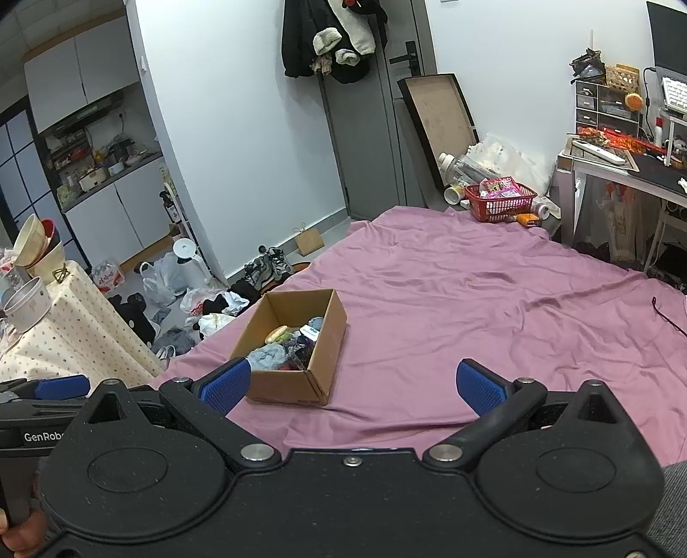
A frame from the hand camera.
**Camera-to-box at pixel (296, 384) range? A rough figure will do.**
432 mm

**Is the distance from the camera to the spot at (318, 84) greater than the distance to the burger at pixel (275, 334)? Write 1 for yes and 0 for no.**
1

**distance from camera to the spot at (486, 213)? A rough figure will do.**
799 mm

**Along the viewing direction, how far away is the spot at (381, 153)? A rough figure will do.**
1527 mm

